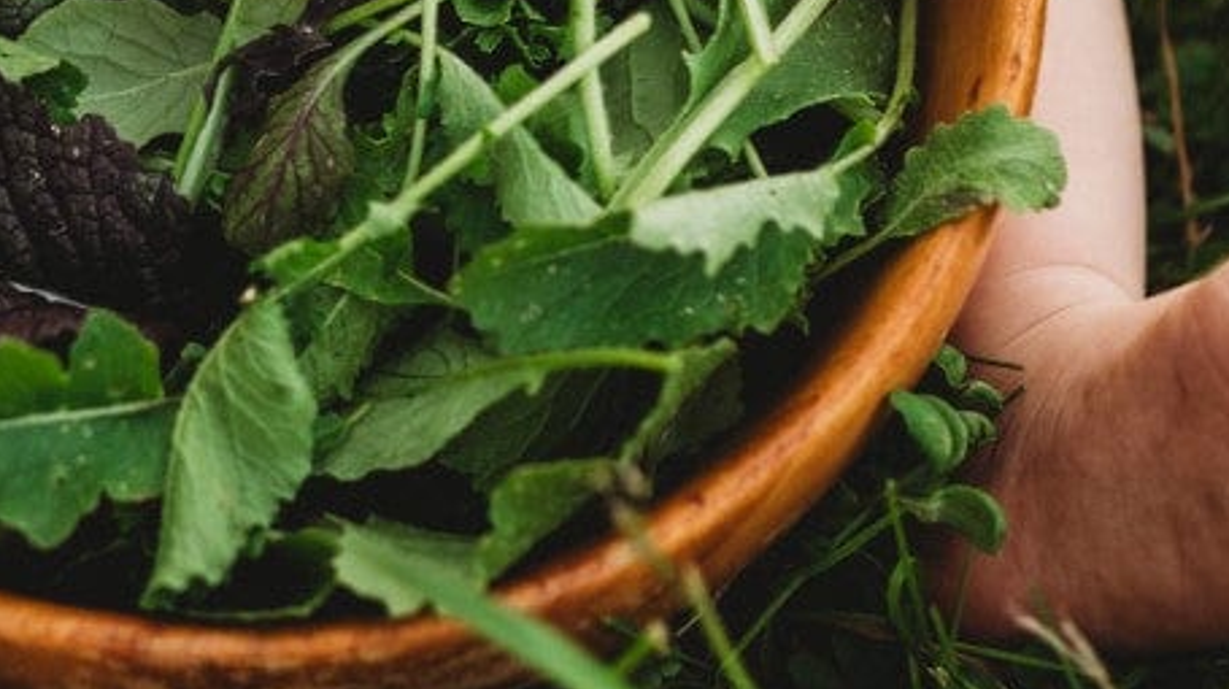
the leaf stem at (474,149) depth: 550 mm
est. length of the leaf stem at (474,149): 74 mm
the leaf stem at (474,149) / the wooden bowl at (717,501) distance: 69 mm
